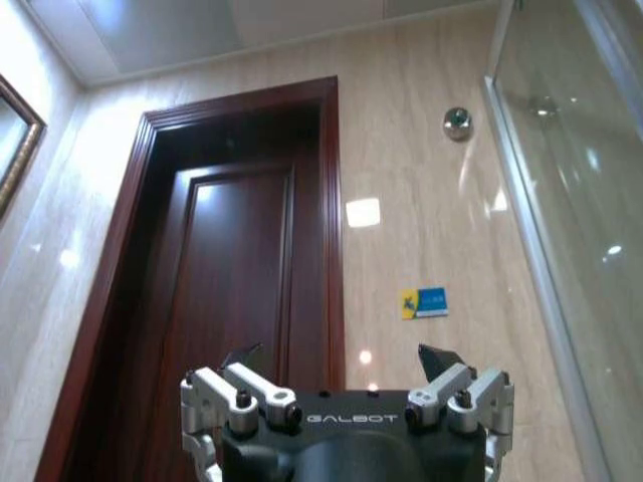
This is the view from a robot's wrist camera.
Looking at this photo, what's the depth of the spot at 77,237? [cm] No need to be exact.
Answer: About 121 centimetres.
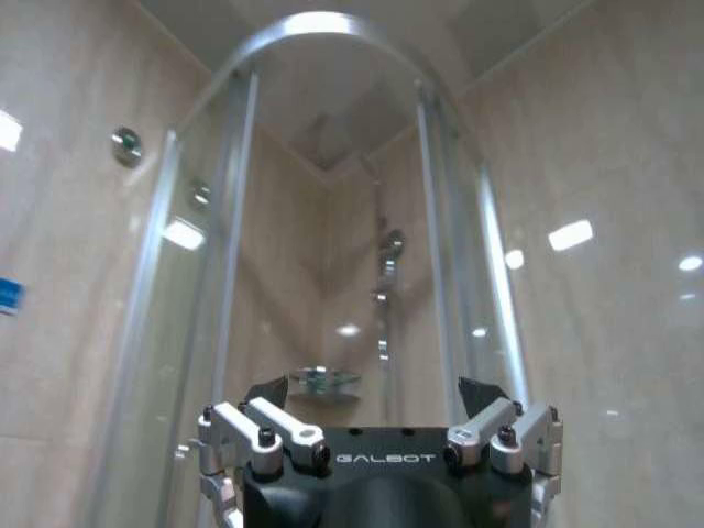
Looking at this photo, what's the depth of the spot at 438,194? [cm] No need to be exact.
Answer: About 100 centimetres.
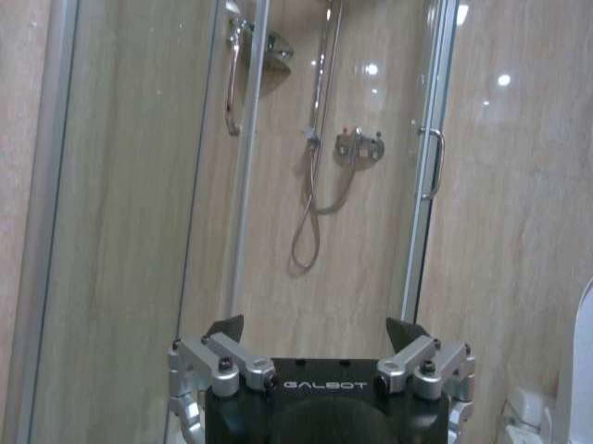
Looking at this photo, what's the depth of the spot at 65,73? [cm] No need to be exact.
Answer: About 69 centimetres.
